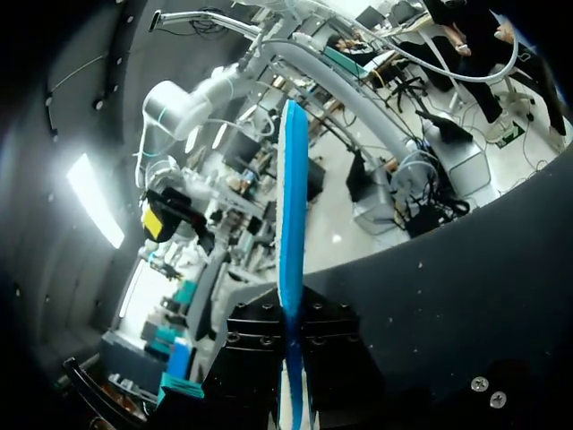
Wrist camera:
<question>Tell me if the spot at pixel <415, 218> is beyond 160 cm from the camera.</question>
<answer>no</answer>
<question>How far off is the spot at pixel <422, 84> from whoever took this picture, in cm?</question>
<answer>approximately 126.2 cm</answer>
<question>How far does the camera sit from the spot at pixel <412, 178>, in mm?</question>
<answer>approximately 814 mm</answer>
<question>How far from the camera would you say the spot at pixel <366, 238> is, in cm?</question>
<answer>approximately 123.9 cm</answer>
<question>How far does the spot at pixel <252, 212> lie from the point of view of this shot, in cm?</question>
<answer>approximately 223.4 cm</answer>
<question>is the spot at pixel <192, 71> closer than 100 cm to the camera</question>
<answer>no</answer>
